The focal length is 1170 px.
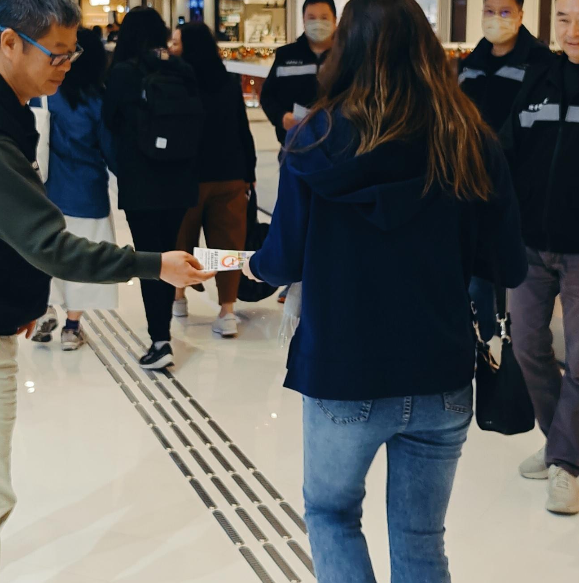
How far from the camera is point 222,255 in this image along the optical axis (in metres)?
2.48

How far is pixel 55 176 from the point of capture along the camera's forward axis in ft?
17.7

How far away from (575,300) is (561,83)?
0.67m

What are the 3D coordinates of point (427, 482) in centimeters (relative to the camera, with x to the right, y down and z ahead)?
(26, 36, 219)

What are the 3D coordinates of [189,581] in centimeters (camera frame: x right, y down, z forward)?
(-27, 77, 316)

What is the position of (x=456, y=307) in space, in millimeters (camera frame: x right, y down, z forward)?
(306, 29, 2131)

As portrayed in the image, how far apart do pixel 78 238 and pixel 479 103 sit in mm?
2392

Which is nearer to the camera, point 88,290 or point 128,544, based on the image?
point 128,544

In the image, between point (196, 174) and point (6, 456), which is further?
point (196, 174)

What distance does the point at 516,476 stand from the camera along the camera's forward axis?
3.92 metres

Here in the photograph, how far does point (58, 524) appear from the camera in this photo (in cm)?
355

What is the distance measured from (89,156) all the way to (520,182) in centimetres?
242

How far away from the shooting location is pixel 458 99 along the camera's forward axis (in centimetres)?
208

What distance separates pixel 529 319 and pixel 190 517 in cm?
124

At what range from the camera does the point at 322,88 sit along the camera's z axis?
210 cm

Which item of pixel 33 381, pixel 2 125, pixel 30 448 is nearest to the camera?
pixel 2 125

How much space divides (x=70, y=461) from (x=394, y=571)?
2047mm

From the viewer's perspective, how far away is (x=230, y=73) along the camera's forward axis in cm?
576

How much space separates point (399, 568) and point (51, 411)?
2638mm

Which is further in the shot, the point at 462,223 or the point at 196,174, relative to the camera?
the point at 196,174

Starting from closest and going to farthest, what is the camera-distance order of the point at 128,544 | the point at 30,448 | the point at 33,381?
1. the point at 128,544
2. the point at 30,448
3. the point at 33,381

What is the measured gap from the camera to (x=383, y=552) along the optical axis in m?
3.32

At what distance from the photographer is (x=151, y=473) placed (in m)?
3.97
